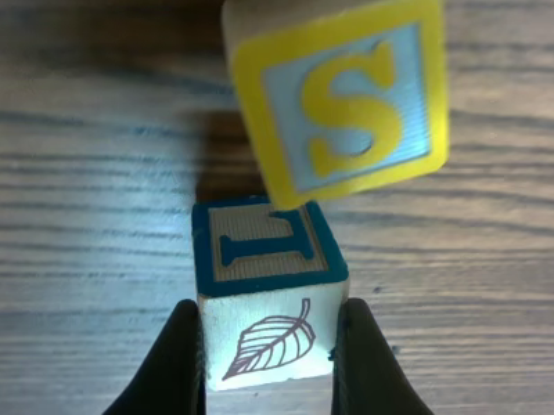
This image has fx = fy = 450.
Prompt: Up or down: where is the wooden block at column 270, row 267 in the image relative to the leaf drawing at column 277, row 339?
Response: up

Prompt: Is the wooden block at column 270, row 267 narrow enough to go between the gripper's fingers at their full opening of 1 cm?
Response: no

